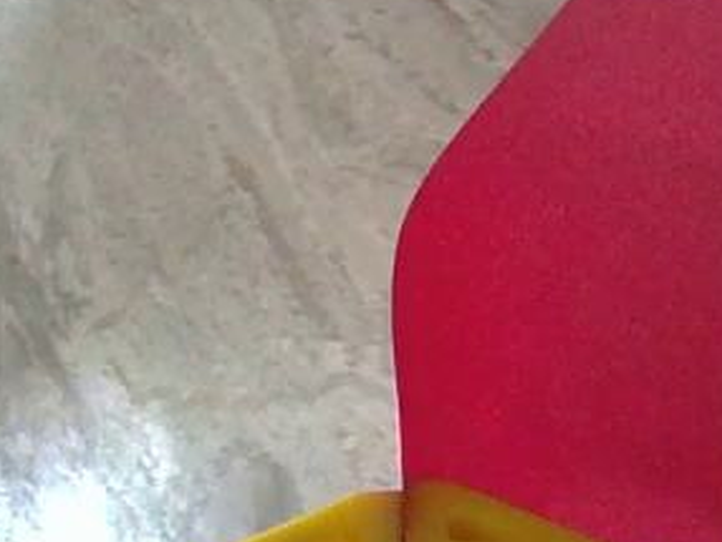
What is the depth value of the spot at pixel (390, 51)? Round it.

17 cm from the camera.

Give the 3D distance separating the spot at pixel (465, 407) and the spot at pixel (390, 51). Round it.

It comes to 6 cm.

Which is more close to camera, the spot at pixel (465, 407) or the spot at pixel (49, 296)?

The spot at pixel (465, 407) sits closer.

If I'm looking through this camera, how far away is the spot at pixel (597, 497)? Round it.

14 cm.

